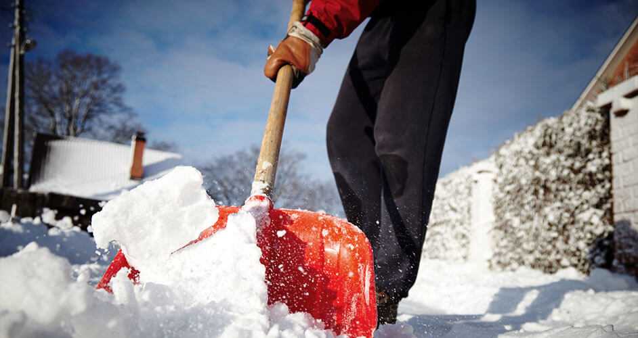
far object pixel <109, 225> vs pixel <407, 63>: pixel <407, 63>
straight-line distance pixel <332, 28> to the dark pant leg at <359, 131>: 42 centimeters
distance camera to the dark pant leg at <359, 131>: 178 centimeters
pixel <154, 238> observed depth: 125 centimeters
pixel <332, 28> z distance from camera: 157 centimeters
pixel <154, 238> / pixel <109, 225> distance: 12 centimeters
